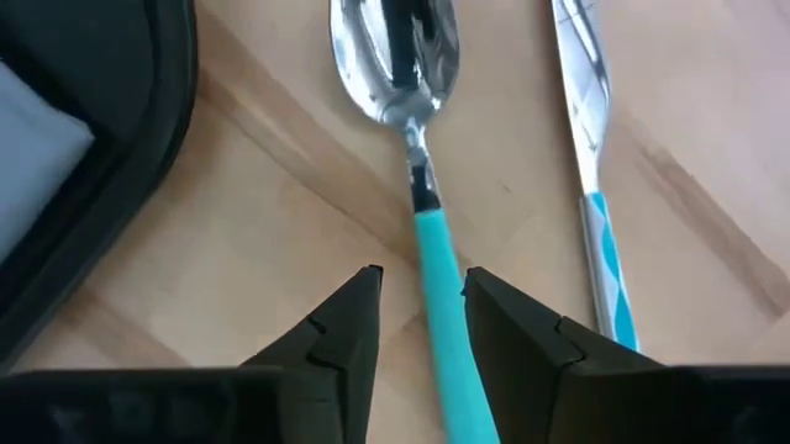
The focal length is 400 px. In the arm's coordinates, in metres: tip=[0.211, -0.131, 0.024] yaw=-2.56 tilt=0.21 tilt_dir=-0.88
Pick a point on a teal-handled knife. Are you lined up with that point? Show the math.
Teal-handled knife: at (593, 160)
Going straight down, the gripper lands at: (424, 266)
Offset right in the picture ≈ 0.057 m
Offset up in the picture ≈ 0.036 m
Picture right, in the arm's axes = (cos(yaw), sin(yaw)) = (cos(-2.56), sin(-2.56)) = (-0.836, -0.549)
Picture up, in the arm's axes = (-sin(yaw), cos(yaw)) = (0.549, -0.836)
Move = offset right · picture right + offset up · picture up = 0.057 · (-0.836, -0.549) + 0.036 · (0.549, -0.836) = (-0.028, -0.061) m
Goal = tip + move = (0.211, -0.131) + (-0.028, -0.061) = (0.183, -0.192) m
Length of the move = √((-0.028)² + (-0.061)²) = 0.067 m
Lined up (within 0.02 m)? 0.067 ≥ 0.02, so no
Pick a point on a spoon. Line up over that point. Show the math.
Spoon: at (398, 56)
Going straight down, the gripper lands at: (424, 266)
Offset right in the picture ≈ -0.009 m
Offset up in the picture ≈ 0.066 m
Picture right, in the arm's axes = (cos(yaw), sin(yaw)) = (cos(-2.56), sin(-2.56)) = (-0.836, -0.549)
Picture up, in the arm's axes = (-sin(yaw), cos(yaw)) = (0.549, -0.836)
Move = offset right · picture right + offset up · picture up = -0.009 · (-0.836, -0.549) + 0.066 · (0.549, -0.836) = (0.044, -0.050) m
Goal = tip + move = (0.211, -0.131) + (0.044, -0.050) = (0.255, -0.181) m
Length of the move = √(0.044² + (-0.050)²) = 0.067 m
Already lined up (within 0.02 m)? 0.067 ≥ 0.02, so no
